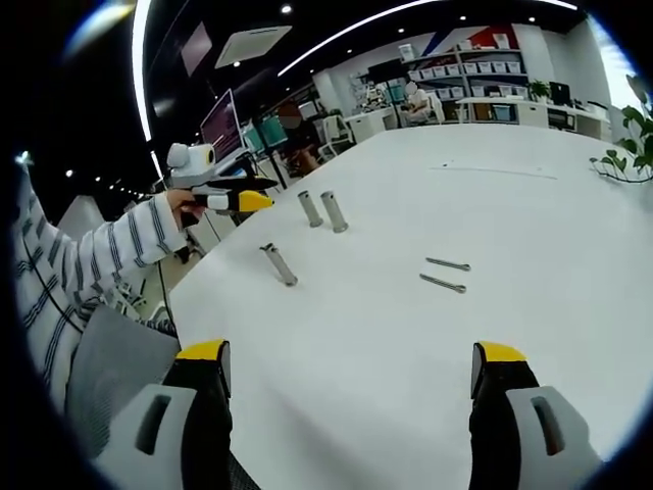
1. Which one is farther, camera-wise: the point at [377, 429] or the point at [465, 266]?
The point at [465, 266].
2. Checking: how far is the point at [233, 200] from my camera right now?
260 millimeters.
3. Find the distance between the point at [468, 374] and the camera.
121 millimeters.
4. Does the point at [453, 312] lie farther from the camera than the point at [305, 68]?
No.
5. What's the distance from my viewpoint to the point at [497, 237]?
210 millimeters.
